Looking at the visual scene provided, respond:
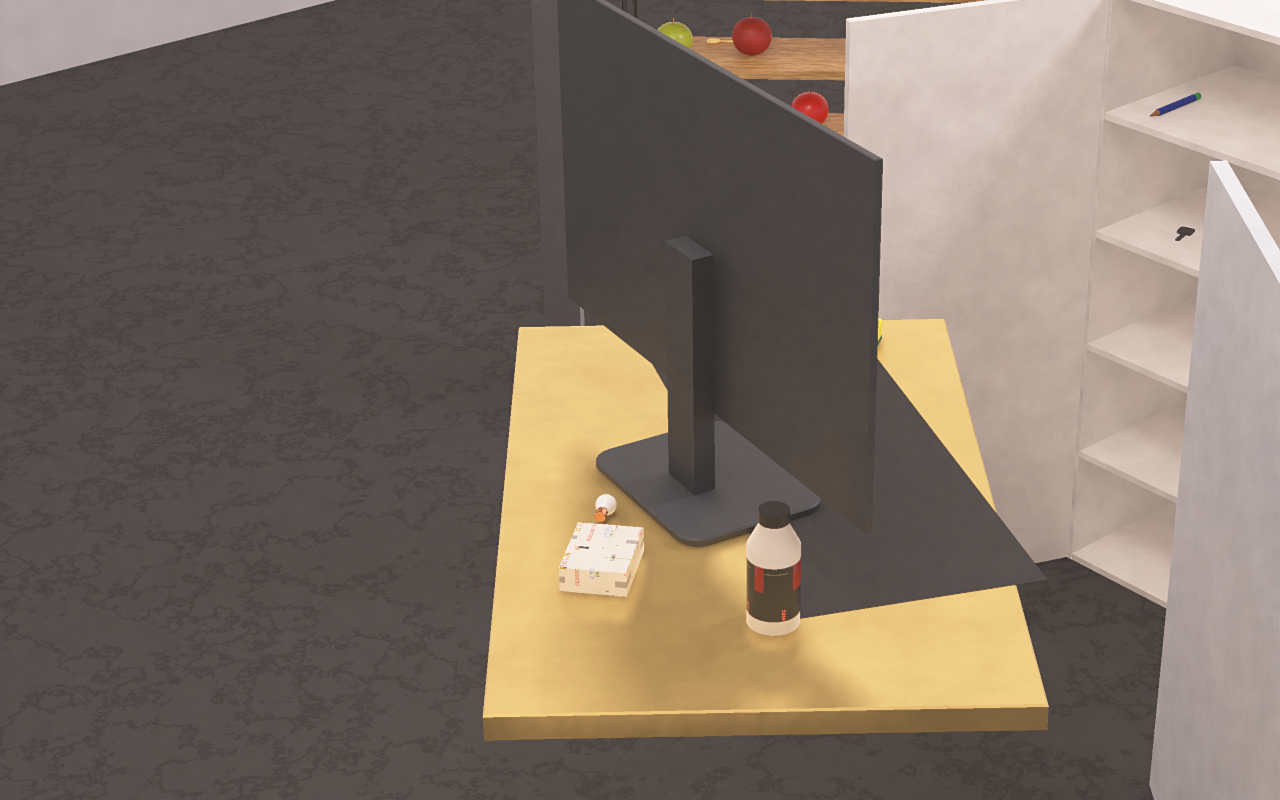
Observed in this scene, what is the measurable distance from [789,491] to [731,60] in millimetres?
2062

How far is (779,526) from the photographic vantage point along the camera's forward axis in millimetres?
2247

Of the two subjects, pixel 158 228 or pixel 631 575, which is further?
pixel 158 228

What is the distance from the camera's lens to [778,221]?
226.6 centimetres

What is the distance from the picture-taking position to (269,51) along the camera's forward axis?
5.95 metres

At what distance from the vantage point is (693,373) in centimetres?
244.5

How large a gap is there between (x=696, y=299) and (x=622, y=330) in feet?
0.78

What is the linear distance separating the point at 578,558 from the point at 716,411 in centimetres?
22.9

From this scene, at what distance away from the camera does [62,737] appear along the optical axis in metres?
3.38

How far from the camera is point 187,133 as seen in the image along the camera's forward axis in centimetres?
546.1

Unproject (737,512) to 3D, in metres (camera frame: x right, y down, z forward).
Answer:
(0.101, 0.116, 2.478)

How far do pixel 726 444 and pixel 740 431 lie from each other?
0.552 feet

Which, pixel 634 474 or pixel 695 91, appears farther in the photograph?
pixel 634 474

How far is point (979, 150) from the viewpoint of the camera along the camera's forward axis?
3375 mm

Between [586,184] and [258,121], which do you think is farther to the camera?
[258,121]

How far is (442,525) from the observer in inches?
152.88

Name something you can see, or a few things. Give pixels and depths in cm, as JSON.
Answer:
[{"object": "bottle", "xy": [773, 572], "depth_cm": 225.7}, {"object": "bulb", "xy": [604, 507], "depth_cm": 248.1}]

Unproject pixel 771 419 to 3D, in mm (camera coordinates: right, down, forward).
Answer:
(130, 19, 2375)
